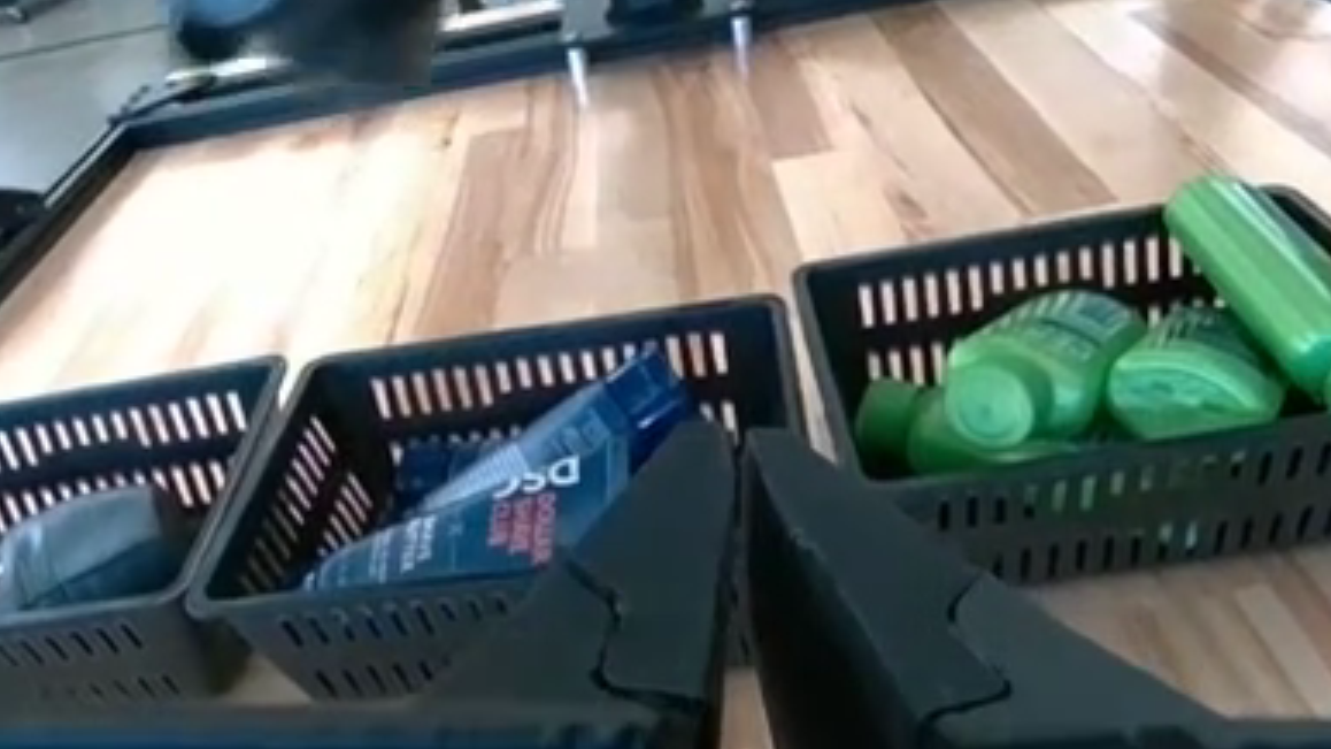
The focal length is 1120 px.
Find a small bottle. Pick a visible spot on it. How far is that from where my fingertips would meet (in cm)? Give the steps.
Where the fingertips would meet: pixel (735, 501), depth ≈ 11.0 cm
Small bottle: pixel (1194, 384), depth ≈ 27.5 cm
Forward = object depth − fingertip depth = 27.5 − 11.0 = 16.5 cm
Right of the fingertips ≈ 12.9 cm
Down from the fingertips ≈ 0.0 cm
Total distance = √(forward² + right² + down²) = √(16.5² + 12.9² + 0.0²) = 20.9 cm
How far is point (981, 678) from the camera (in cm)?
6.1
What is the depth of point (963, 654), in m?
0.064
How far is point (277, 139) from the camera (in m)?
0.752
